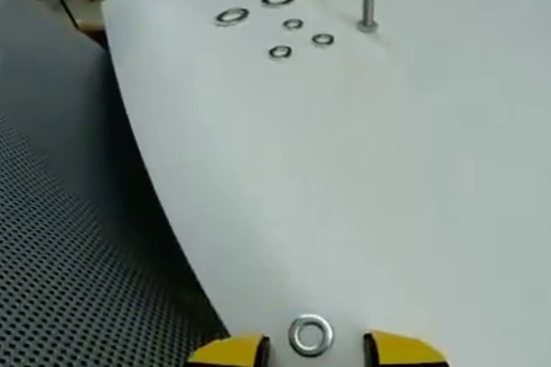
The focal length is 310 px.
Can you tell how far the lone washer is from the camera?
roughly 0.128 metres

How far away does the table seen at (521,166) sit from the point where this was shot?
roughly 0.158 metres

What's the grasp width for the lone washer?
roughly 0.020 metres

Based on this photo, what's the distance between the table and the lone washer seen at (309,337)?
roughly 0.162 metres

